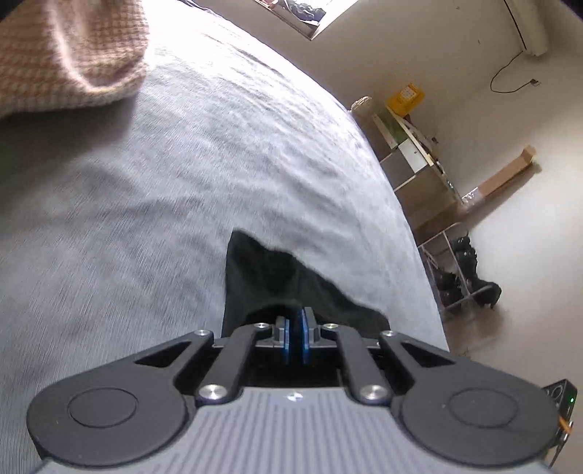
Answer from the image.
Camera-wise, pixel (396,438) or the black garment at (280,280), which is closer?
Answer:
Pixel (396,438).
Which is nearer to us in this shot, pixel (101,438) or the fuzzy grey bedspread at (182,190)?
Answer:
Pixel (101,438).
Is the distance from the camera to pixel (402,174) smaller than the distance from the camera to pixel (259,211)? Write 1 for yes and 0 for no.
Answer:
0
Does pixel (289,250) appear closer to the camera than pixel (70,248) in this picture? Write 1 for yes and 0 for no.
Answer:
0
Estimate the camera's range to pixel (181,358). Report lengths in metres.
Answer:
0.075 m.
